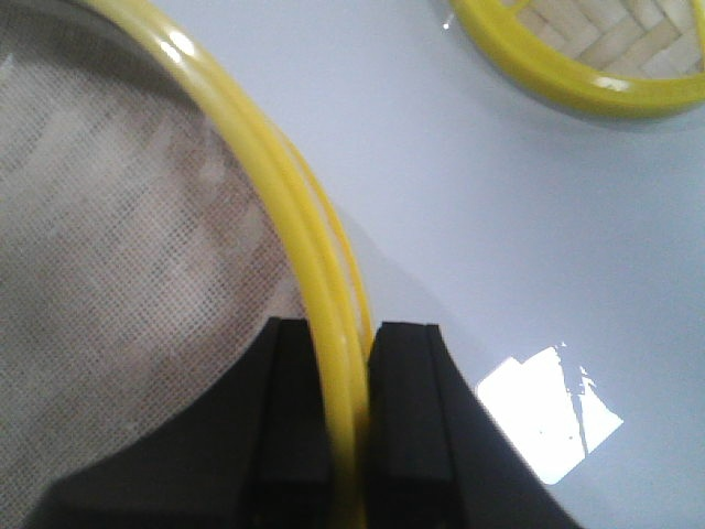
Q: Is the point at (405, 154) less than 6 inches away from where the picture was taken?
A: Nope.
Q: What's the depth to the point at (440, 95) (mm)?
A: 302 millimeters.
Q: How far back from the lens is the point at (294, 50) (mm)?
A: 302 millimeters.
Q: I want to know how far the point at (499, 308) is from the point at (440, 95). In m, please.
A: 0.121 meters.
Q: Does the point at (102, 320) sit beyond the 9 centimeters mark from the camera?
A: Yep.
